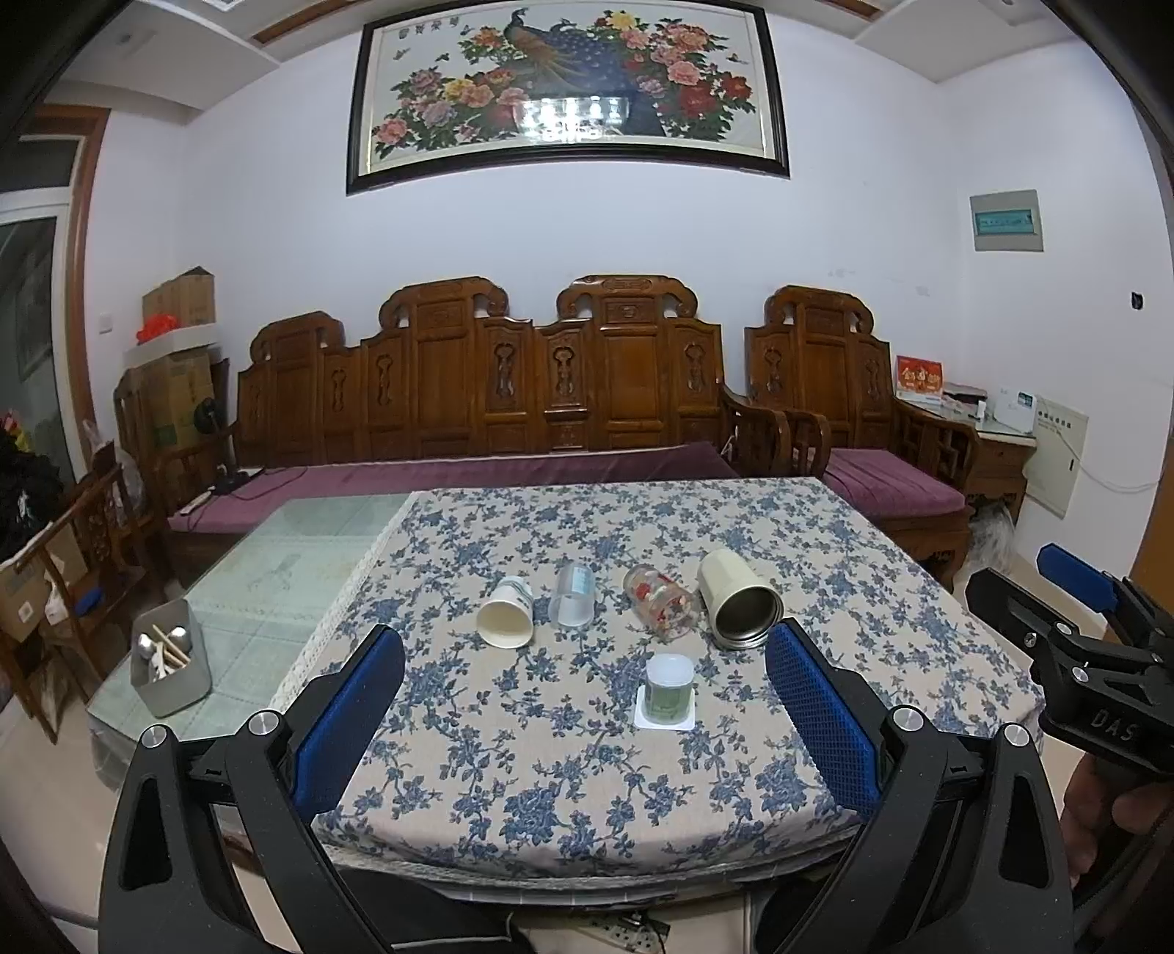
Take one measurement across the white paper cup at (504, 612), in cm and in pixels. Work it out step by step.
Real size ≈ 7.1 cm
Endpoints: (475, 612), (533, 612)
Apparent size = 533 − 475 = 58 px
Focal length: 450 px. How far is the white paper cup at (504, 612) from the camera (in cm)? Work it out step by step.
Depth = focal length × real size ÷ apparent size = 450 × 7.1 ÷ 58 = 55.1 cm
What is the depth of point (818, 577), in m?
0.65
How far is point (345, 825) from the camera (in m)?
0.29
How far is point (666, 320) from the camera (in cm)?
158.1
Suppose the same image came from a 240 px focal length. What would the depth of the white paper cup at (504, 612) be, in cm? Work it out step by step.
Depth = focal length × real size ÷ apparent size = 240 × 7.1 ÷ 58 = 29.4 cm
